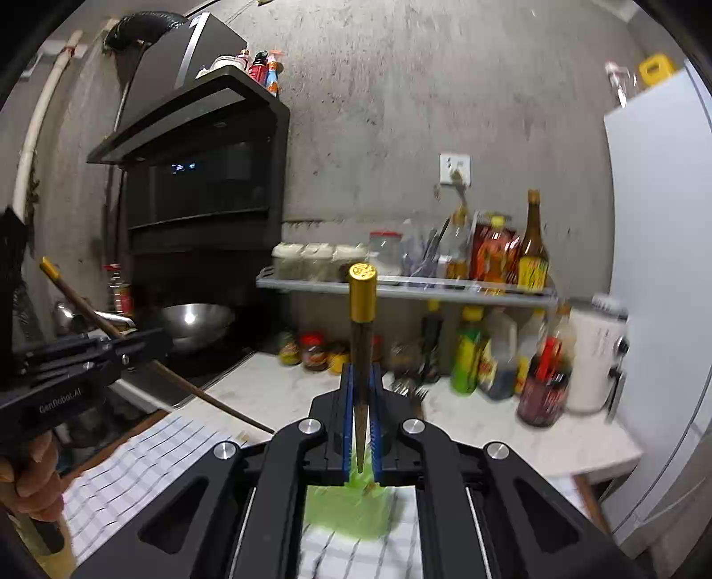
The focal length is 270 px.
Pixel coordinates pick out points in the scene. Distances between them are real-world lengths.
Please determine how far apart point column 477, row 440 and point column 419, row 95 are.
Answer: 93.9 centimeters
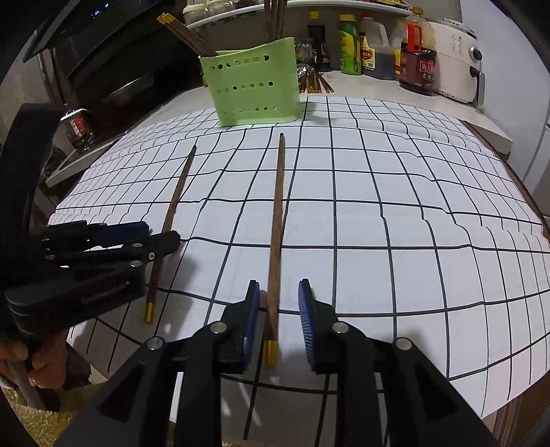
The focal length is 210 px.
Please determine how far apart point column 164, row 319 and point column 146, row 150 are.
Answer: 33.5 centimeters
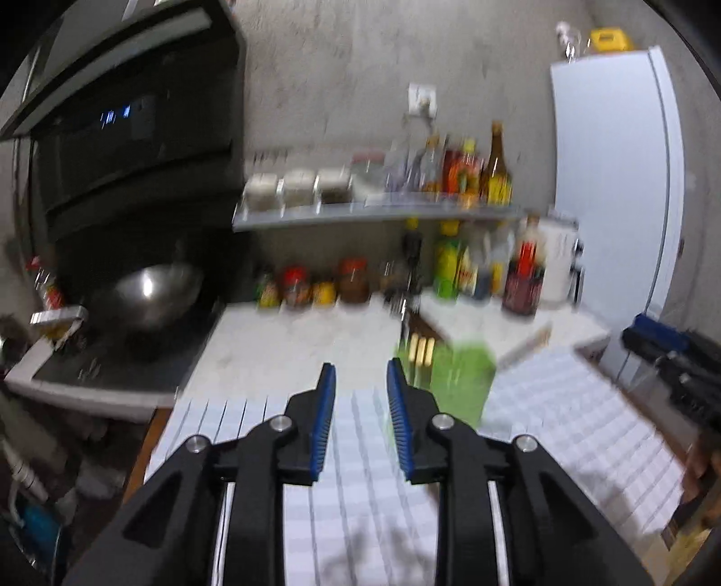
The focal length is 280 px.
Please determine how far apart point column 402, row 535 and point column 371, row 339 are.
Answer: 45.8 centimeters
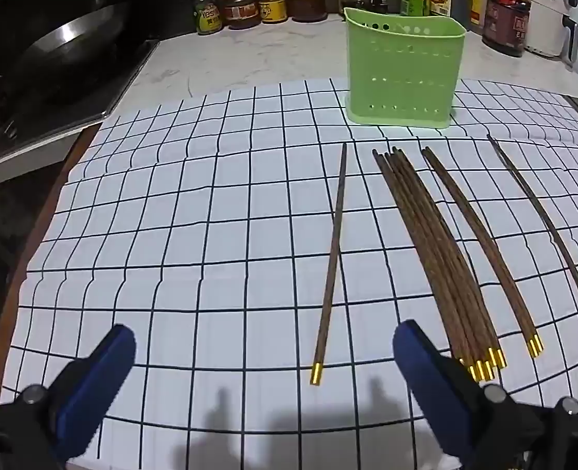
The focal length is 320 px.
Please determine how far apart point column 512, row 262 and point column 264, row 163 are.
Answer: 27.9 centimeters
